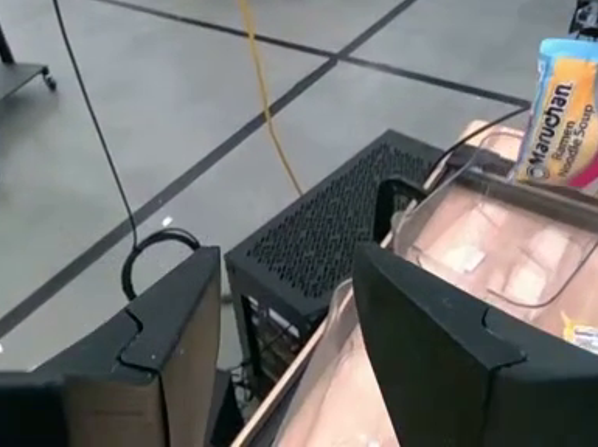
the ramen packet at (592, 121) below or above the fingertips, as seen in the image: above
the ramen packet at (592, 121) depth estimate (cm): 42.5
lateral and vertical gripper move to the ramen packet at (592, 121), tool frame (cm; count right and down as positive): (+29.3, +4.9)
